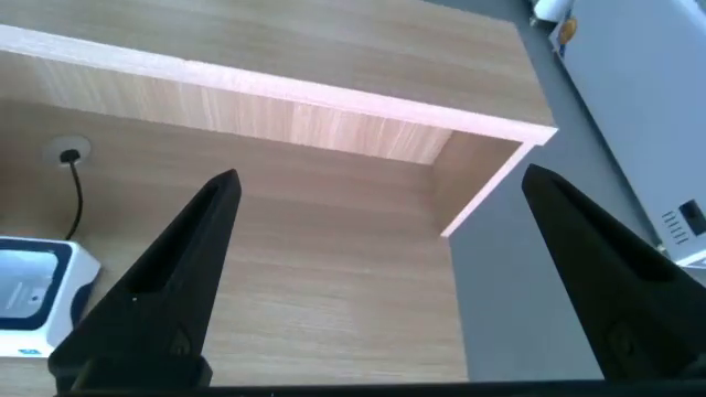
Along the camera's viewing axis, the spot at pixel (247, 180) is 56 centimeters out.
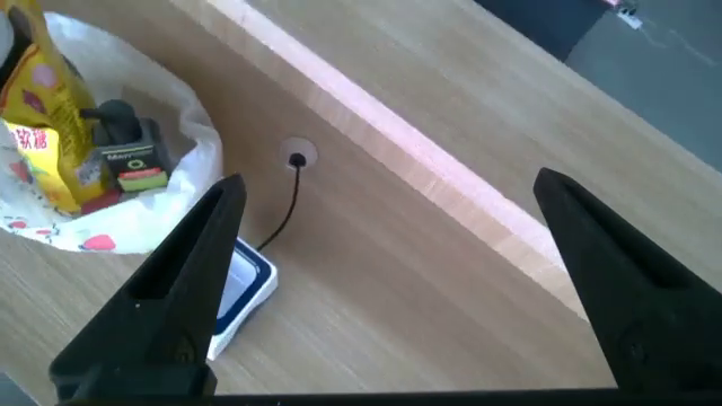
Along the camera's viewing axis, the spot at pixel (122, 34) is 57 centimeters out.
